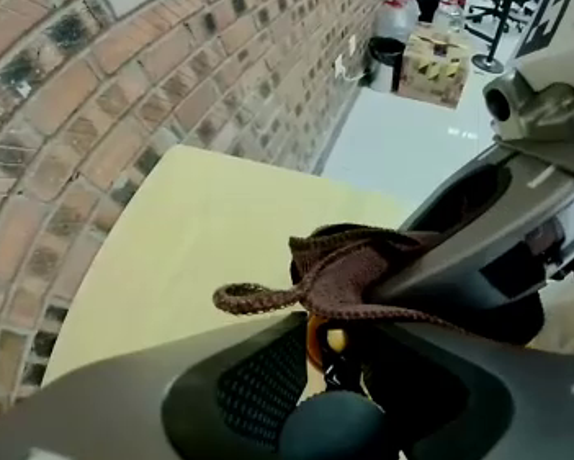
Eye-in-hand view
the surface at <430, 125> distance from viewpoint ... 1.209 m
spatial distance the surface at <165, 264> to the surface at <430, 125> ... 1.485 m
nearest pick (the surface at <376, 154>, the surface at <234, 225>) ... the surface at <234, 225>
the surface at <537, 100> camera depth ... 0.061 m
